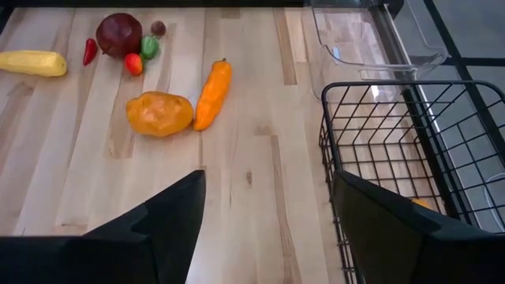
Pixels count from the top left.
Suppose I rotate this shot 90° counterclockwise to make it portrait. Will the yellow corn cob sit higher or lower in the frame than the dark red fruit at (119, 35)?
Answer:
lower
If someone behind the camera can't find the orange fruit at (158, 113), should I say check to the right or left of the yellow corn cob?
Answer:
right
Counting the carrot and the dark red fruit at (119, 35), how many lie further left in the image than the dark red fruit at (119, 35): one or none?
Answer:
none
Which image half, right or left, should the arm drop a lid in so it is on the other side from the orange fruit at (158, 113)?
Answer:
right
